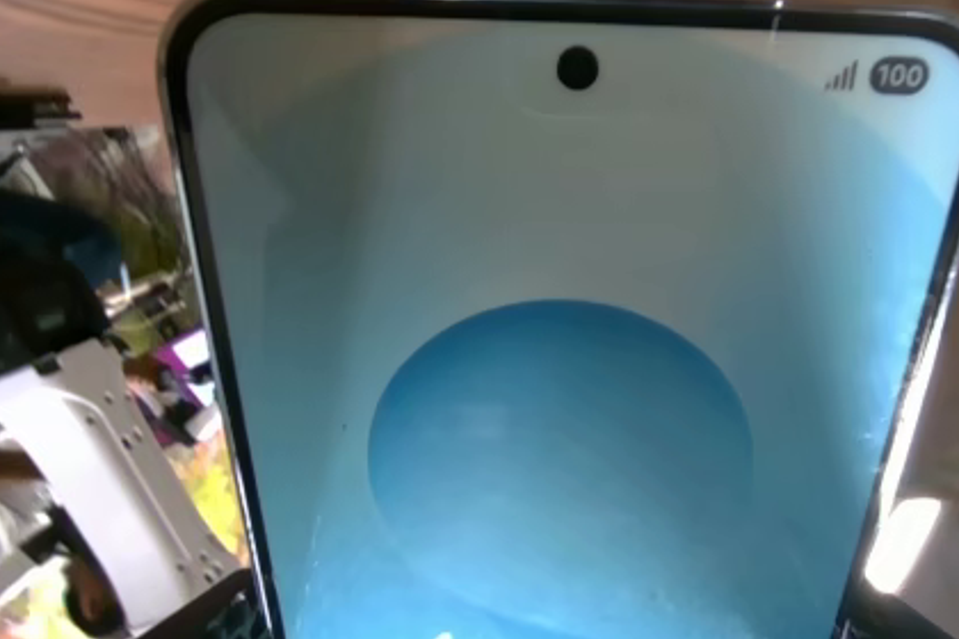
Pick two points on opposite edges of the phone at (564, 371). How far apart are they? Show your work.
Actual size: about 6.9 cm
Edges: (218, 371), (928, 371)
Apparent size = 928 - 218 = 710 px
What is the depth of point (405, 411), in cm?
7.4
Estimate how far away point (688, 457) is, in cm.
7.5
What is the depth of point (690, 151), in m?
0.062
